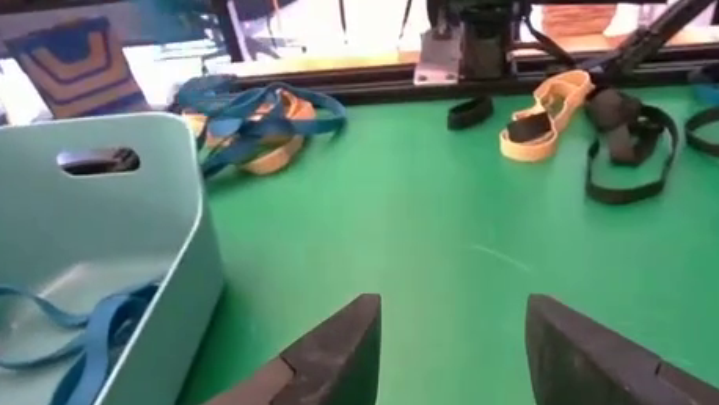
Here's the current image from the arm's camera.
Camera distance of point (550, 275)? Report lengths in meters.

about 0.330 m

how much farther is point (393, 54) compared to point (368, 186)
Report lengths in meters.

about 0.222 m

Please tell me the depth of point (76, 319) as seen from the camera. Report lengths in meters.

about 0.361 m

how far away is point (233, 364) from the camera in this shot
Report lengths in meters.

about 0.317 m

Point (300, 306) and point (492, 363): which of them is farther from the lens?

point (300, 306)

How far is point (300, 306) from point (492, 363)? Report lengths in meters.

about 0.134 m

